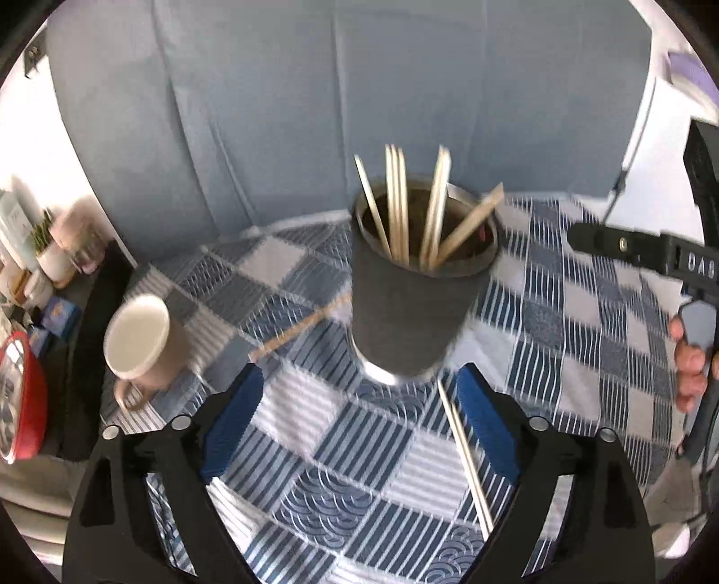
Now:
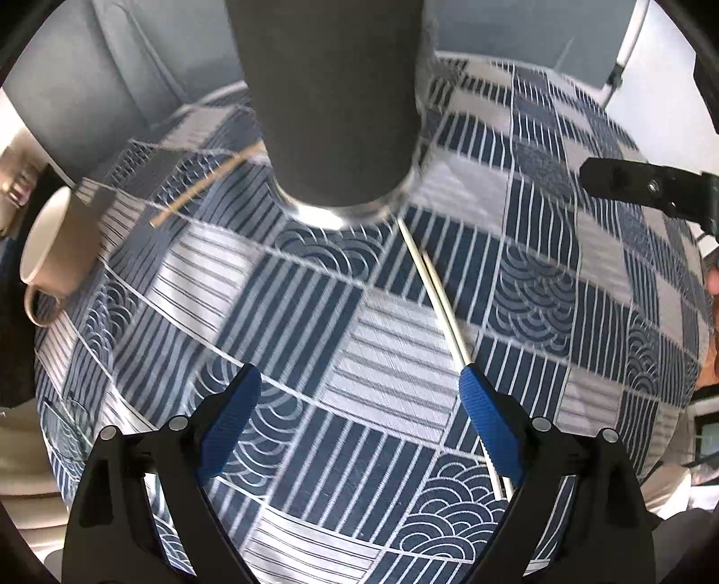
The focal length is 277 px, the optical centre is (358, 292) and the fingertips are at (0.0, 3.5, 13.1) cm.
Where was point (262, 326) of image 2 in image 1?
[347, 449]
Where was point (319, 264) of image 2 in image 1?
[385, 411]
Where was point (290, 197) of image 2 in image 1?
[364, 358]
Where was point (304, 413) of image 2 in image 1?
[373, 502]
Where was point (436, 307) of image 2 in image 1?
[457, 440]
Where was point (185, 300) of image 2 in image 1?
[285, 426]
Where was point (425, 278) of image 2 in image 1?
[451, 422]
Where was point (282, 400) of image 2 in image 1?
[360, 495]
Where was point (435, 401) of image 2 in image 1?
[453, 494]
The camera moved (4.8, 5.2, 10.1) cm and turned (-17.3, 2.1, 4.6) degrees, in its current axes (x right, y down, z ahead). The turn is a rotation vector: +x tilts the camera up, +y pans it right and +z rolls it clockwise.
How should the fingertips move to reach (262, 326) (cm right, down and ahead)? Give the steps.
Same point in image 1: (347, 449)
Lens distortion: large, but it has little effect on this depth
Corrected for the turn = (347, 449) rotated by (17.3, -2.1, -4.6) degrees = (347, 353)
Shift in x = 347 - 262 = 85 px
Pixels from centre = 347 - 358 = -11 px
Depth = (focal length * move right - pixels from centre * move ahead) / shift = (277 * 4.8 - (-11) * 10.1) / 85 = (1329.6 - (-111.1)) / 85 = 1440.7 / 85 = 16.9 cm
Right of the camera ~ -6.1 cm
Down from the camera ~ 2.2 cm
From the fingertips = (right, down, depth) - fingertips = (-6.1, 2.2, 16.9) - (0.0, 3.5, 13.1) = (-6.1, -1.3, 3.8) cm
Between the fingers? no
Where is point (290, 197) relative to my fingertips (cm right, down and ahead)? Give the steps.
Same point in image 1: (364, 358)
Lens distortion: too large to triangulate
Estimated depth ~ 18.4 cm
Right of the camera ~ -4.8 cm
Down from the camera ~ -6.8 cm
From the fingertips = (right, down, depth) - fingertips = (-4.8, -6.8, 18.4) - (0.0, 3.5, 13.1) = (-4.8, -10.3, 5.3) cm
Between the fingers? no
